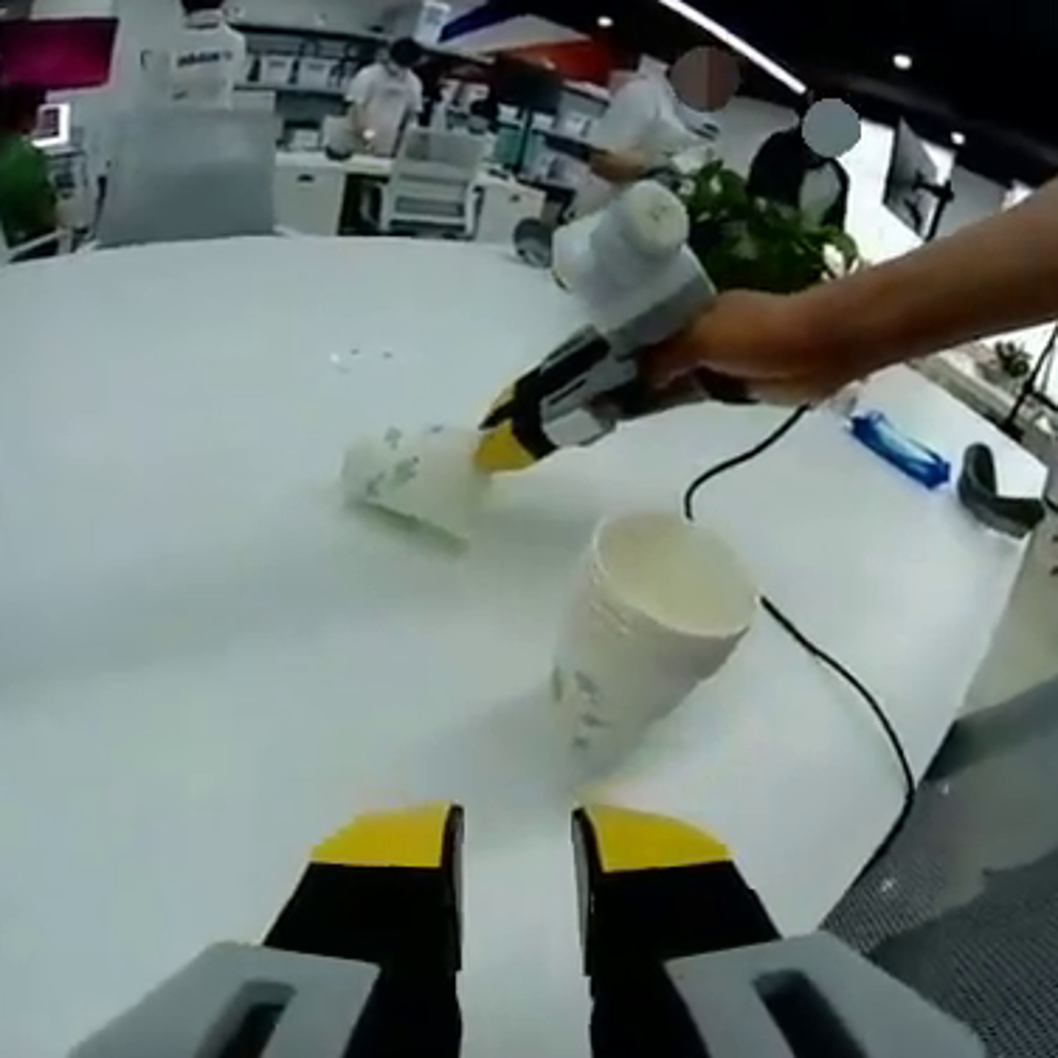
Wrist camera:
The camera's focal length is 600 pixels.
Operator: In a depth image where larger numbers mean farther from the camera, which would have the smaller value, the green plant near <755, 246> or the paper cup near <417, 474>?
Robot: the paper cup
Operator: In a NumPy image array indexed as img[row, col] with row 0 at the top, is the row index of the paper cup near <417, 474> larger than that of the green plant near <755, 246>?
Robot: yes
Operator: If a grayscale depth render shows close things white and distant things black, which would be blacker, the paper cup near <417, 474> or the green plant near <755, 246>?
Robot: the green plant
Operator: Imagine arms parked at each side of the frame. Which arm, left or right, would need to stretch less to reach the green plant near <755, 246>?
Robot: right
